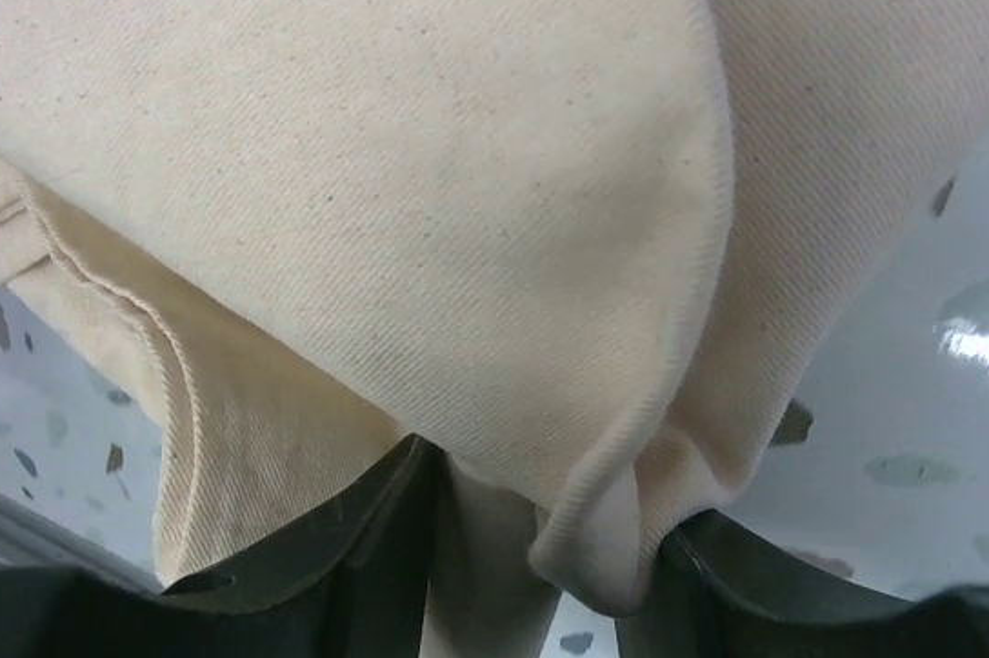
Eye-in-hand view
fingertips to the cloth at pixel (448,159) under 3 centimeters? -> no
